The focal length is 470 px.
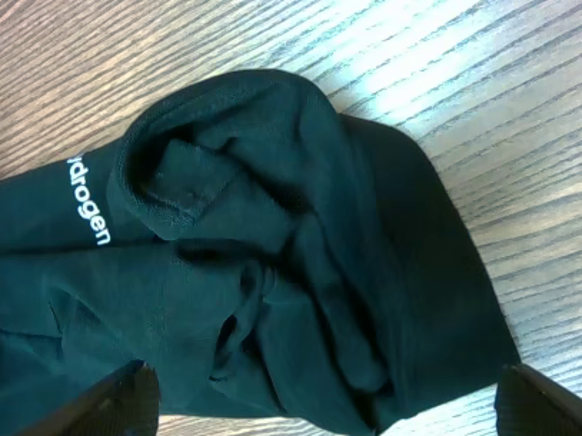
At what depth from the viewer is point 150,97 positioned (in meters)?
0.257

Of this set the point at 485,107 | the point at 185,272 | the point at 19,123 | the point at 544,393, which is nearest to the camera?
the point at 544,393

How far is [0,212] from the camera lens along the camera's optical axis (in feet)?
0.927

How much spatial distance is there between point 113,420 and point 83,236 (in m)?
0.208

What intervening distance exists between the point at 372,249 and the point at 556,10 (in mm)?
137

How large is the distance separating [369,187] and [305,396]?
0.369ft

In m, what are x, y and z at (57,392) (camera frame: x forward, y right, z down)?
(0.299, -0.145, 0.109)

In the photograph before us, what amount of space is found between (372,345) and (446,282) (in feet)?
0.163

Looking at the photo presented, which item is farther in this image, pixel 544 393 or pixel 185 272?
pixel 185 272

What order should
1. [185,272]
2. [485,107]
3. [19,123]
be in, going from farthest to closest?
[19,123], [185,272], [485,107]

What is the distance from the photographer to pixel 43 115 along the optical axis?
27.7cm

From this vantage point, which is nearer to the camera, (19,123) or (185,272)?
(185,272)

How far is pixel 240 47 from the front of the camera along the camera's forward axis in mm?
239

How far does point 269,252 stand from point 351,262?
41 mm

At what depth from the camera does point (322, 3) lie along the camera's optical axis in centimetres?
22.4

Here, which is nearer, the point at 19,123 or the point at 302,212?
the point at 302,212

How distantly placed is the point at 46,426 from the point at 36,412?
0.287m

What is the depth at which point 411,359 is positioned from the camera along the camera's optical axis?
0.234 metres

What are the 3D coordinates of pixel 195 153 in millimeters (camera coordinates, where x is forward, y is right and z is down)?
(236, -47, -32)

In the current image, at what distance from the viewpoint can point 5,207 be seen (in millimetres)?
281

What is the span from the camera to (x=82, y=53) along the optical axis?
0.263m

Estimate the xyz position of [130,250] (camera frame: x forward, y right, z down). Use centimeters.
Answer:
(25.3, -8.4, 1.7)

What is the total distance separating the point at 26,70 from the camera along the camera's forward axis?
274mm
